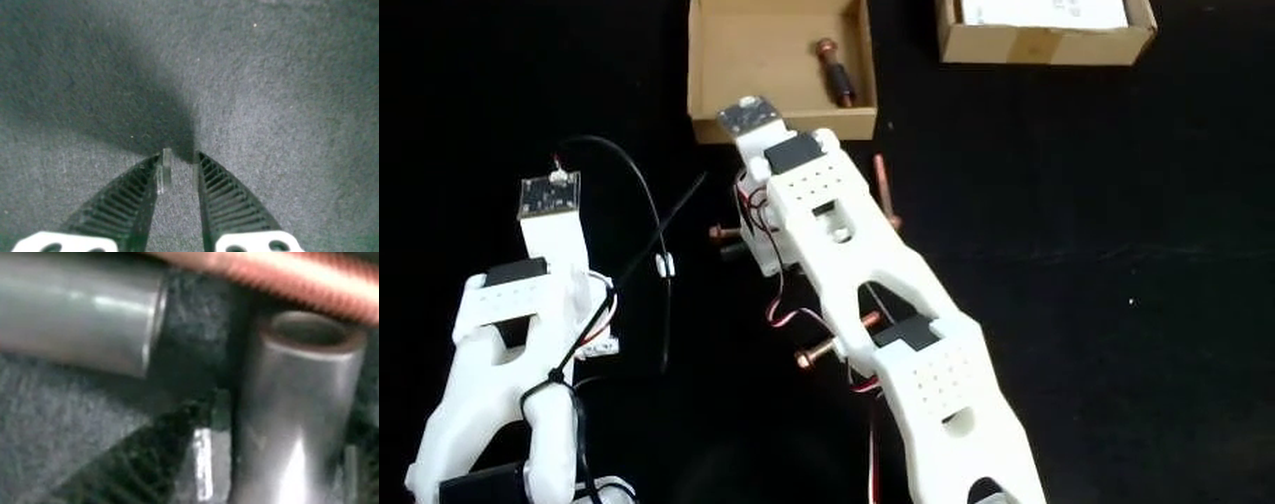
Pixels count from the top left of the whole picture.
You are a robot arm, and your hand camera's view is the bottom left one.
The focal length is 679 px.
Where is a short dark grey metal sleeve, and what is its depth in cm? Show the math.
Pixel: (291, 414)
Opposite edges: (234, 412), (344, 437)
Span in the image = √((344 − 234)² + (437 − 412)²) = 113 px
Real span ≈ 2.0 cm
Distance = focal length × real span / span in the image = 679 × 2.0 / 113 = 12.0 cm
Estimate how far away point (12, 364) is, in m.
0.146
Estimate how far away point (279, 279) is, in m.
0.125
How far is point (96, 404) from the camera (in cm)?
14.9
